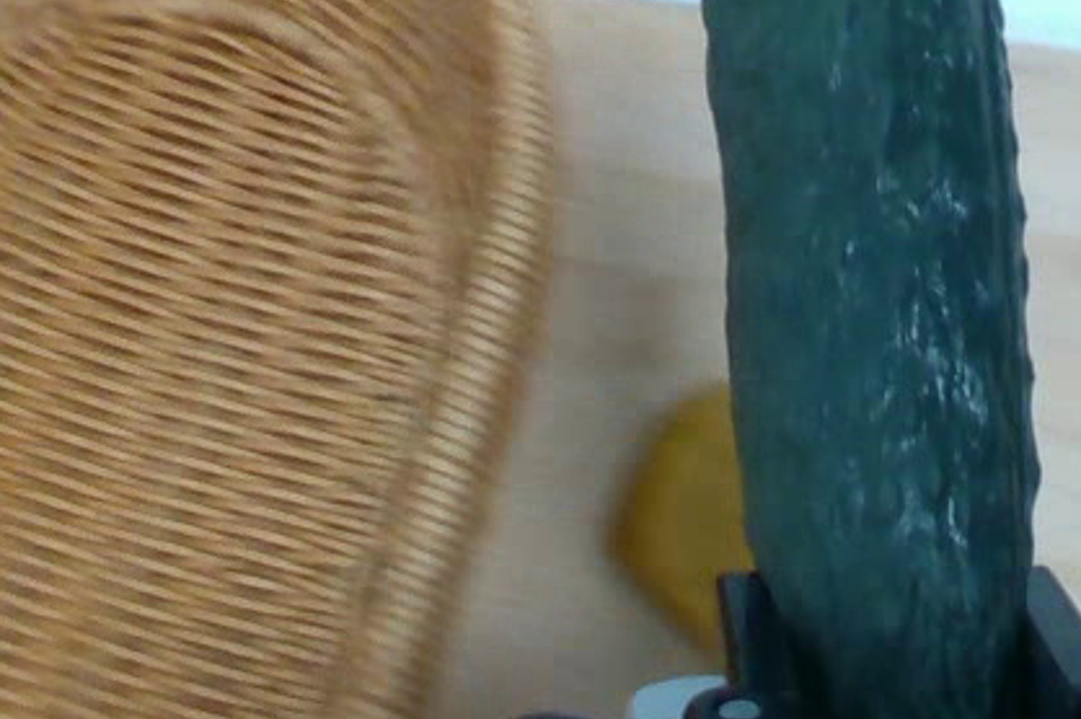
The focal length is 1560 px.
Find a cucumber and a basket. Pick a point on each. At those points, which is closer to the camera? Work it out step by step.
Cucumber: pixel (885, 355), depth ≈ 16.6 cm
Basket: pixel (146, 456), depth ≈ 36.9 cm
Compare the depths: 16.6 < 36.9
Answer: cucumber
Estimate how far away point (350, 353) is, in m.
0.363
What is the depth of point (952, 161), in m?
0.165
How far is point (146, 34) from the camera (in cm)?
39.7
